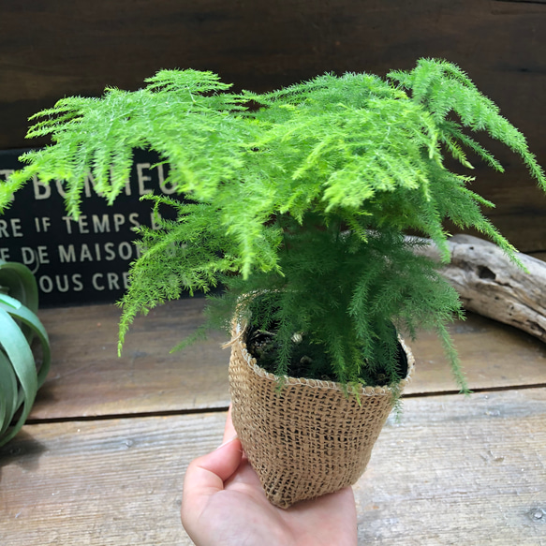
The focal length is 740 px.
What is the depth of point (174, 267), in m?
0.390
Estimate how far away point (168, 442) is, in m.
0.557
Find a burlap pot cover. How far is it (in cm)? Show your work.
Location: (304, 428)
Edges: (231, 402), (370, 452)
Apparent size = sqrt((370 - 231)^2 + (452 - 402)^2) = 148 px
Physical size: about 8.3 cm
Distance from the camera = focal length * physical size / apparent size = 740 * 8.3 / 148 = 41.5 cm
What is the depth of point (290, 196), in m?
0.339
